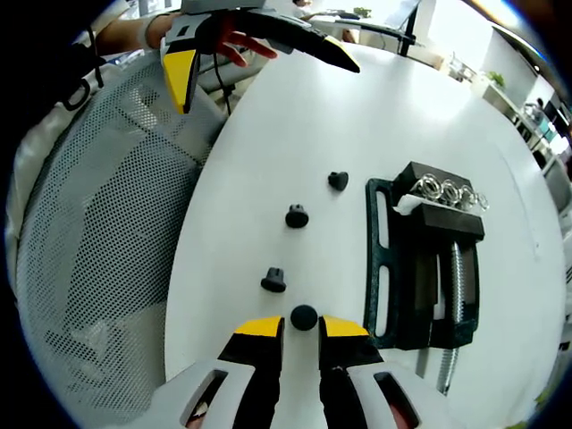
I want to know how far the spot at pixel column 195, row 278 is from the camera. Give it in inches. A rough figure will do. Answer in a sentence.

The spot at pixel column 195, row 278 has a depth from the camera of 6 in.

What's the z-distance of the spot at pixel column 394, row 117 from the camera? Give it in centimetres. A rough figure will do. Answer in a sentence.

The spot at pixel column 394, row 117 is at a depth of 22 cm.

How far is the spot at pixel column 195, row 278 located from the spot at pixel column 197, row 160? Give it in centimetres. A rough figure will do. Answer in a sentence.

Between the spot at pixel column 195, row 278 and the spot at pixel column 197, row 160, the distance is 16 cm.

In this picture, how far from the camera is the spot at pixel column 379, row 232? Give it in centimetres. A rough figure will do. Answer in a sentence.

The estimated depth of the spot at pixel column 379, row 232 from the camera is 15 cm.

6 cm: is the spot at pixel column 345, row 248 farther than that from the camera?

yes

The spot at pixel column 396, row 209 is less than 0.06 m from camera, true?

no

